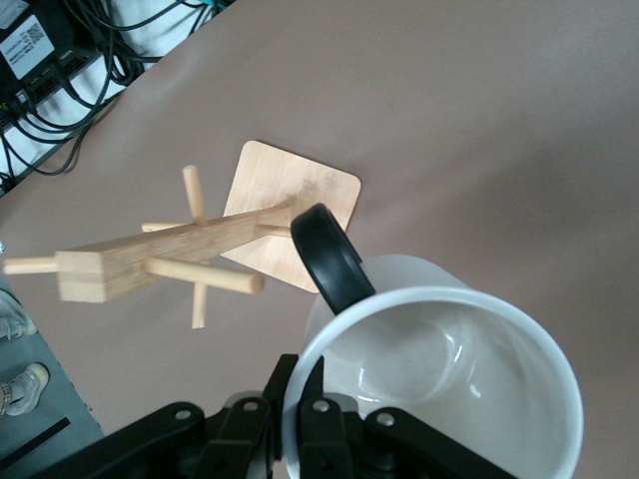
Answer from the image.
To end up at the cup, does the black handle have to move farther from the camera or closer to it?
farther

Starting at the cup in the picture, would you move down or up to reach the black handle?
up

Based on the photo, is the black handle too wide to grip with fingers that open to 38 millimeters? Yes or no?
no

